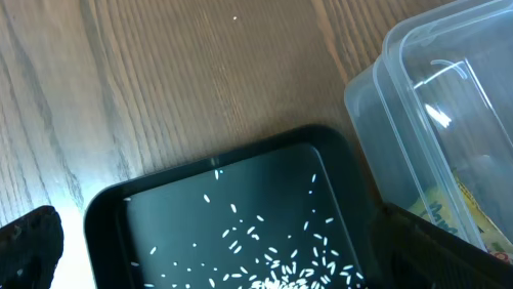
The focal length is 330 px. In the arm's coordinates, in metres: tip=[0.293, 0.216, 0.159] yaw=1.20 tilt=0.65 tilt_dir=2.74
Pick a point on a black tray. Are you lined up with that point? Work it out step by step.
Black tray: at (153, 212)
Spot straight below the gripper: (206, 191)
Gap right in the image ~ -0.041 m
Gap up in the image ~ -0.016 m
Image right, in the arm's axes = (cos(yaw), sin(yaw)) = (cos(1.20), sin(1.20)) = (0.362, 0.932)
Image up, in the arm's axes = (-sin(yaw), cos(yaw)) = (-0.932, 0.362)
Move = gap right * image right + gap up * image up = -0.041 * (0.362, 0.932) + (-0.016) * (-0.932, 0.362) = (0.000, -0.044) m
Goal = tip + move = (0.293, 0.216) + (0.000, -0.044) = (0.293, 0.172) m
Distance to move = sqrt(0.000**2 + (-0.044)**2) = 0.044 m
Lined up (within 0.02 m)? 0.044 >= 0.02, so no
